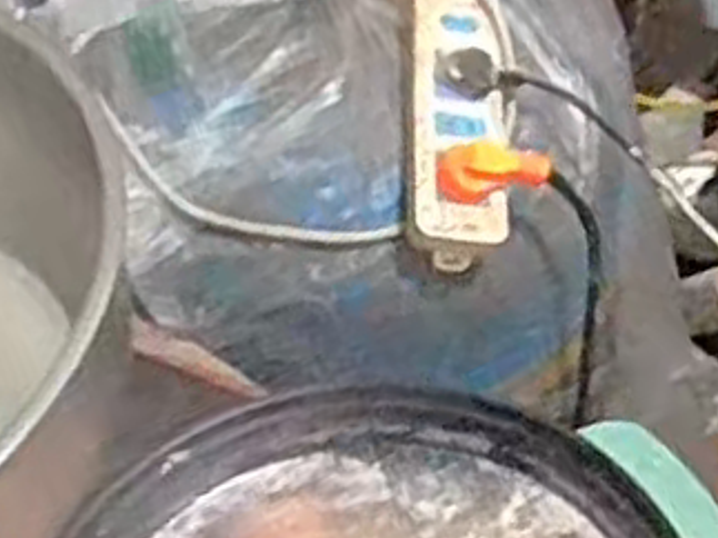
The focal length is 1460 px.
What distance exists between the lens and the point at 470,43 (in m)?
0.872

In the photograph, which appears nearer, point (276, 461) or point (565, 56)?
point (276, 461)

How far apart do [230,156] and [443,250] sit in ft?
0.459

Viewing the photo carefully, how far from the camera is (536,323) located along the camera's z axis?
0.955 meters

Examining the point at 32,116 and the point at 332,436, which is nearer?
the point at 332,436

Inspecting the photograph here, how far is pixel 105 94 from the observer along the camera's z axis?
0.902 m

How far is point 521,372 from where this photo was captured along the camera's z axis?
38.21 inches

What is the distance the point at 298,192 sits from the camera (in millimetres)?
875

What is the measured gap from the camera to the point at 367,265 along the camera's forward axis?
0.877 metres

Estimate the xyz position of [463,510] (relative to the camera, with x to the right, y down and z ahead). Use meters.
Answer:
(0.043, 0.101, 0.607)

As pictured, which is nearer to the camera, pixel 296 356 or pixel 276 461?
pixel 276 461

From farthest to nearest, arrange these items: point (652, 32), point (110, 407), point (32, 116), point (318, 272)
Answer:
point (652, 32), point (318, 272), point (32, 116), point (110, 407)

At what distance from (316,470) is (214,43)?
1.232ft

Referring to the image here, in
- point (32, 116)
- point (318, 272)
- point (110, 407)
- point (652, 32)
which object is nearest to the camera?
point (110, 407)

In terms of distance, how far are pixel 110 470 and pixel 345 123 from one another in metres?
0.362

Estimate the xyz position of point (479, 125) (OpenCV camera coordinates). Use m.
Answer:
(0.071, -0.084, 0.866)

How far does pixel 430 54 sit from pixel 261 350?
204 mm

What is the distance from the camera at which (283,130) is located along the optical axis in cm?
88.3

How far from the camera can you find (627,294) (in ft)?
3.509

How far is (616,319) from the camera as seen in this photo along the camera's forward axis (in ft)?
3.489

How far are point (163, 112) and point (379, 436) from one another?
0.345 meters

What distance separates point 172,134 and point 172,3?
3.10 inches

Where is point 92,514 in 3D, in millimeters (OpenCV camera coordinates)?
(-101, 93, 565)
